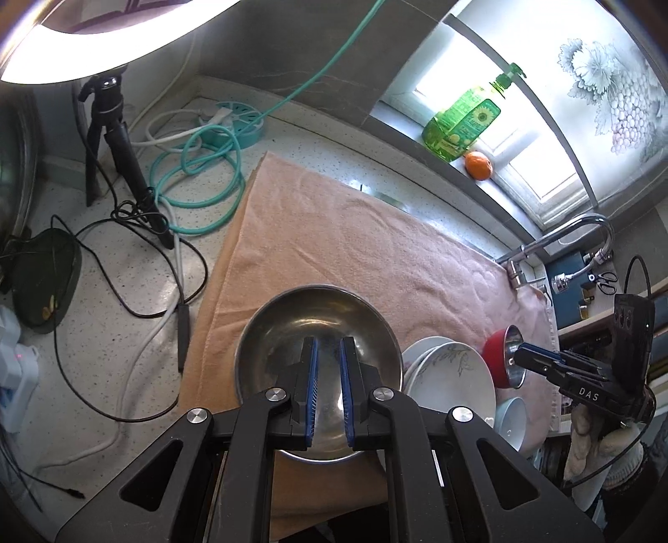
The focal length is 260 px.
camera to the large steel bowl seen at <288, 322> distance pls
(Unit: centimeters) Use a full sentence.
The range from the camera to the large steel bowl seen at <288, 322> is 21.0cm.

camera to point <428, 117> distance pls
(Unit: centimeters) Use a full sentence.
The range from the camera to point <428, 117> is 49.9cm.

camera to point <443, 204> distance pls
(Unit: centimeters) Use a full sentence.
The range from the camera to point <443, 204> is 56.5cm.

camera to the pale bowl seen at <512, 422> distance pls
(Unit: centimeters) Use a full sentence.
The range from the camera to the pale bowl seen at <512, 422> is 30.3cm.

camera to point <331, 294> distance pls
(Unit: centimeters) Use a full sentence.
The range from the camera to point <331, 294> is 21.9cm.

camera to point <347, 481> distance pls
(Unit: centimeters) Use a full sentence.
The range from the camera to point <347, 481> is 21.6cm.

